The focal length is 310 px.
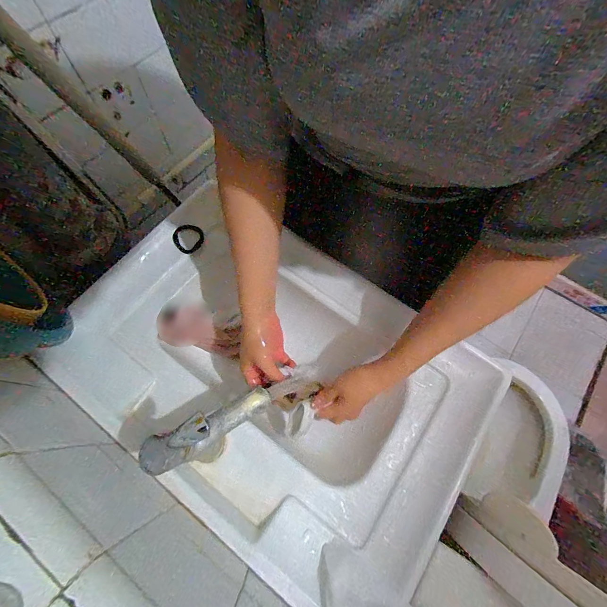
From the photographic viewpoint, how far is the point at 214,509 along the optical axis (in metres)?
0.385

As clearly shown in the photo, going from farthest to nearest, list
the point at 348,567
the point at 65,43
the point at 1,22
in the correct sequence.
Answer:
the point at 65,43, the point at 1,22, the point at 348,567

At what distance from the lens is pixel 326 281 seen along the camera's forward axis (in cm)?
51.9

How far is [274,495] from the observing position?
1.340 ft

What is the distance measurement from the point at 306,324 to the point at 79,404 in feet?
1.152

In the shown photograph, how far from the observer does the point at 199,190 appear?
555mm

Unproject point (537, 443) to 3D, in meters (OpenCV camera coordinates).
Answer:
(0.341, 0.205, 0.456)

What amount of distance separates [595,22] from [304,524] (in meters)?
0.537

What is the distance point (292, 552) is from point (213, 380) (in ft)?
0.861

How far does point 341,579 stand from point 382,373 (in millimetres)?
240

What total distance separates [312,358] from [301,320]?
0.070 m

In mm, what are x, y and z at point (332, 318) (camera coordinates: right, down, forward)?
(51, 26, 547)

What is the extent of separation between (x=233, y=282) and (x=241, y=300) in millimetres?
154

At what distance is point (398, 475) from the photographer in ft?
1.386

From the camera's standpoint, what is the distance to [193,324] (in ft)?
1.692

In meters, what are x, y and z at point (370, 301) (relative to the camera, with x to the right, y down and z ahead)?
(0.109, -0.003, 0.507)

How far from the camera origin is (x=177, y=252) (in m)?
0.534

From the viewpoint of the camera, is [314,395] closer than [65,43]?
Yes

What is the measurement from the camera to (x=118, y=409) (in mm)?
434

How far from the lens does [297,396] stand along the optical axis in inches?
17.59

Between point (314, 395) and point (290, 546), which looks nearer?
point (290, 546)

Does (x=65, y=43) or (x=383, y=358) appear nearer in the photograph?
(x=383, y=358)

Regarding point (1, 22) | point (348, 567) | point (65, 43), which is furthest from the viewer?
point (65, 43)
